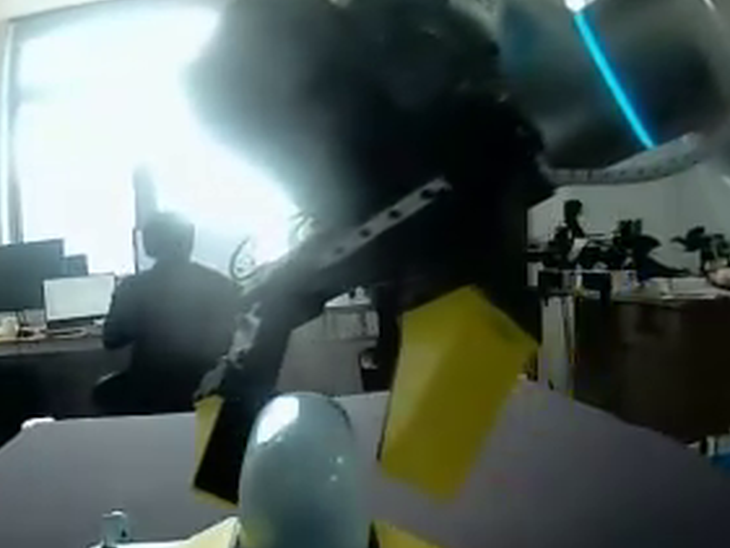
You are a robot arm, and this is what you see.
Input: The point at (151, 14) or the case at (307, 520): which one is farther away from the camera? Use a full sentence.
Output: Between the point at (151, 14) and the case at (307, 520), the more distant from the lens is the point at (151, 14).
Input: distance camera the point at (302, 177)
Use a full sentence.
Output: Relative to the camera, the point at (302, 177) sits at a depth of 0.19 metres.
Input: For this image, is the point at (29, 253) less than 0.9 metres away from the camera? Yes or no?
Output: no
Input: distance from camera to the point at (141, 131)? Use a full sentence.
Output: Seen from the camera, the point at (141, 131) lies at a depth of 2.66 metres.
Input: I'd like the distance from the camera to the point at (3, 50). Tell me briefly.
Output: The scene depth at the point at (3, 50) is 2.44 metres.
